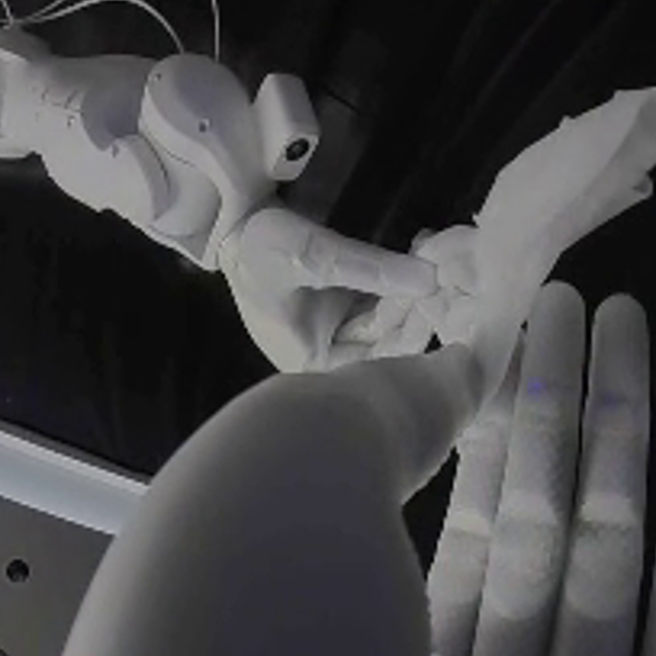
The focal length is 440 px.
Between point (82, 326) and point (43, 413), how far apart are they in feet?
1.164

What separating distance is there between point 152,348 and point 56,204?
46.8 cm

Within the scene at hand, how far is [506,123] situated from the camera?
88.7 cm

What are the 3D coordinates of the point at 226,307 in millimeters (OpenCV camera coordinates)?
(-310, -57, 1341)

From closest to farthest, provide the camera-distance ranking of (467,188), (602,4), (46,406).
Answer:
(602,4) < (467,188) < (46,406)

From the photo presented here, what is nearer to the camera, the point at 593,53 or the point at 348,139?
the point at 593,53

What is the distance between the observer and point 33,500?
4.141 feet

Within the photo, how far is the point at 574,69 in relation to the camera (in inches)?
28.17

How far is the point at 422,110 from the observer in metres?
1.162

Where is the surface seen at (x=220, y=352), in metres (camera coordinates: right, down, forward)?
(-0.348, 0.055, 1.400)

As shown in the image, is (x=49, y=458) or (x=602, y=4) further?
(x=49, y=458)

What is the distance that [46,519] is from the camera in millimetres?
1238

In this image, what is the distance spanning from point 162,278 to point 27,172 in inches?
18.60

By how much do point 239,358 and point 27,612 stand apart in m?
0.916

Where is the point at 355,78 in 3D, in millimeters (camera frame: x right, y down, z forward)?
(62, -538, 1131)

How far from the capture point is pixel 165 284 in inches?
50.84

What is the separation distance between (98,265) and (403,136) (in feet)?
3.024

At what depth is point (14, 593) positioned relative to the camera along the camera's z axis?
1016 mm

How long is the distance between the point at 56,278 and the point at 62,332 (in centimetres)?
15.3

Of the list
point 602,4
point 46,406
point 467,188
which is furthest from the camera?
point 46,406

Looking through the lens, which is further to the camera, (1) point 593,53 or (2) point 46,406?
(2) point 46,406

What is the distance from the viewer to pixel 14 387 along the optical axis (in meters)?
1.340

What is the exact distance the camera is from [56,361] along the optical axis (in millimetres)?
1329
